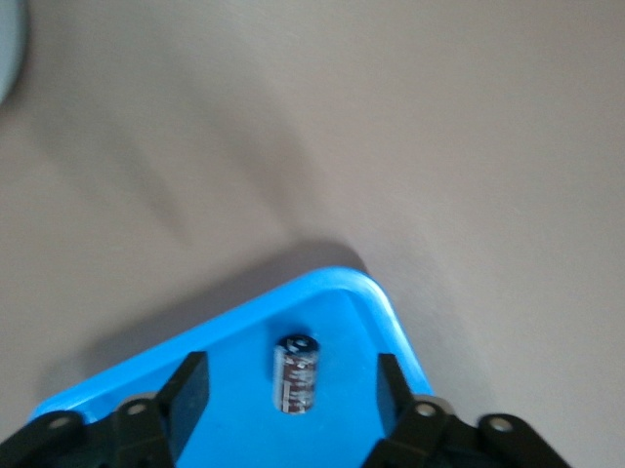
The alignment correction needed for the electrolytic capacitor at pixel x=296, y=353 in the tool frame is 2 mm left and 21 mm down.
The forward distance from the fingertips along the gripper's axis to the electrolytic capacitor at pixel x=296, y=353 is 83 mm.
